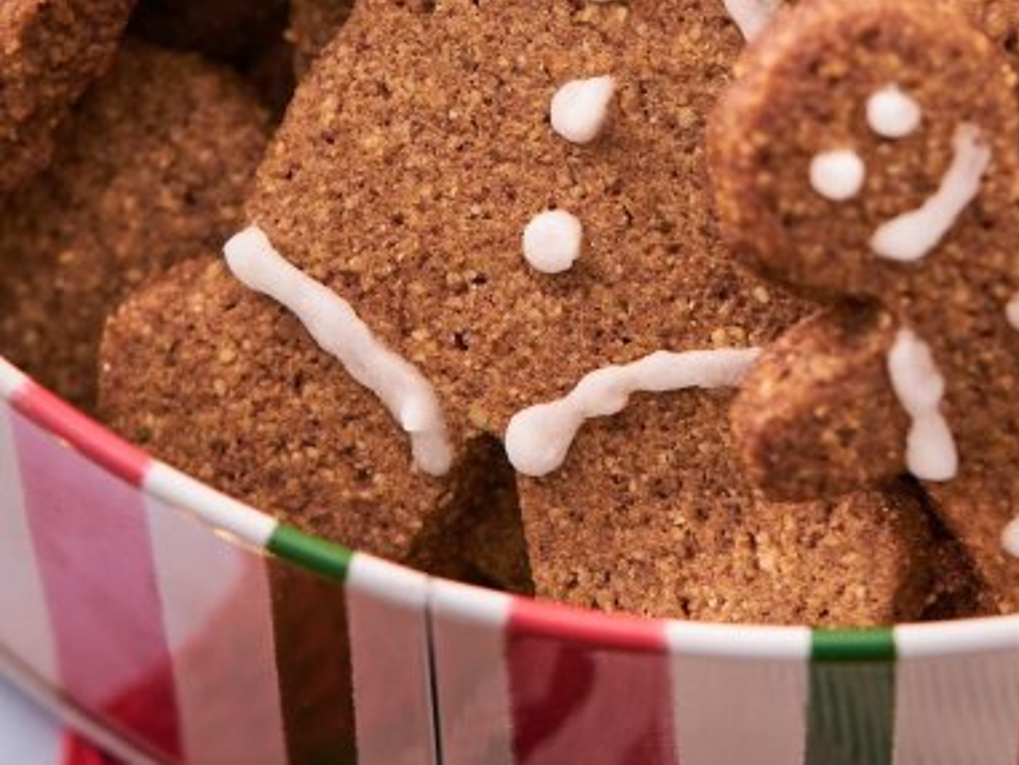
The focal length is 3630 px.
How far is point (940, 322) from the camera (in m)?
0.289
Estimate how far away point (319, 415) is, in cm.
31.3
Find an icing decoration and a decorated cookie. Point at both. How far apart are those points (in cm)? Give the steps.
Icing decoration: pixel (611, 397), depth ≈ 30.5 cm
Decorated cookie: pixel (592, 46), depth ≈ 30.9 cm
Difference across the image ≈ 2.9 cm
Depth difference = 30.9 - 30.5 = 0.4 cm
Straight-line distance = sqrt(difference across the image^2 + depth difference^2) = sqrt(2.9^2 + 0.4^2) = 2.9 cm
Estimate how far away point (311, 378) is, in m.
0.314
